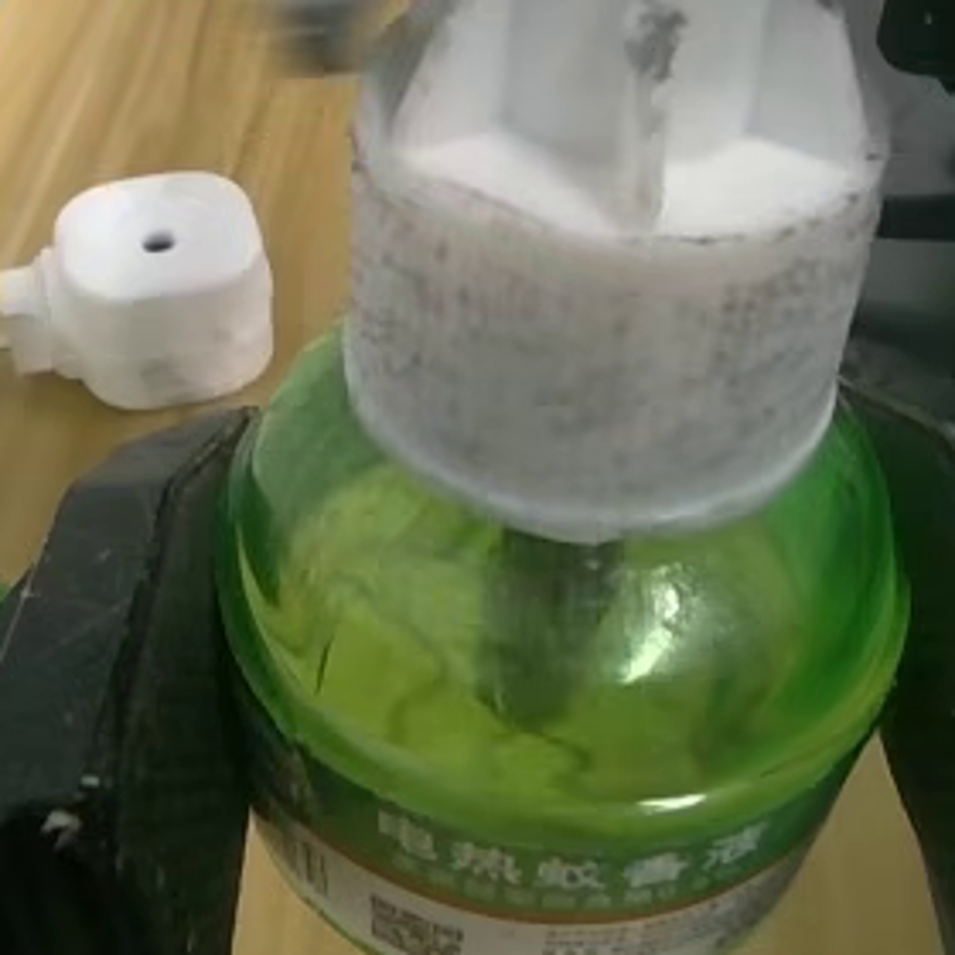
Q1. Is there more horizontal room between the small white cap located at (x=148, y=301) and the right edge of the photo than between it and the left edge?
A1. Yes

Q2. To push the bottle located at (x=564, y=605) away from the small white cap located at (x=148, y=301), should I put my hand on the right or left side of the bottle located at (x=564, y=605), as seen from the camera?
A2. Left

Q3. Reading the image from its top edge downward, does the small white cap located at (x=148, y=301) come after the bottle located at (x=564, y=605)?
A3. No

